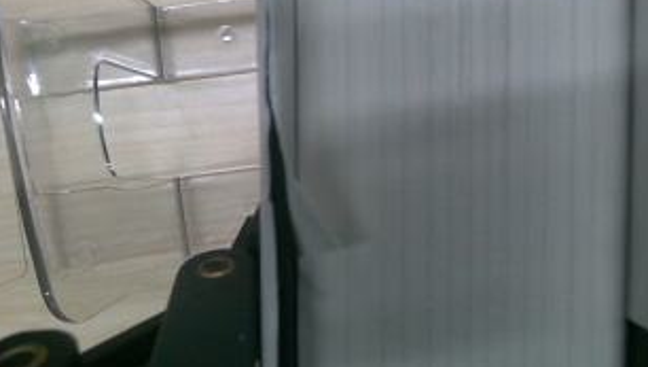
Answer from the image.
### checking depth order, point (382, 319) or point (26, 79) nearer the camera?
Point (382, 319) is closest.

### Distance of point (212, 194) from the lens?
Looks like 27.3 centimetres.

### Estimate the camera's range to point (219, 100).
Maybe 26.7 centimetres.

### Okay, point (471, 28) versus point (83, 245): which one's closer to the camera?
Point (471, 28).

### Let me know the depth of point (473, 92).
That's 6.2 centimetres.

### What's the 3D distance point (382, 319) to point (83, 245)?
About 25.7 centimetres apart.

### Checking: how far is point (219, 100) from point (473, 92)?
~22.3 centimetres

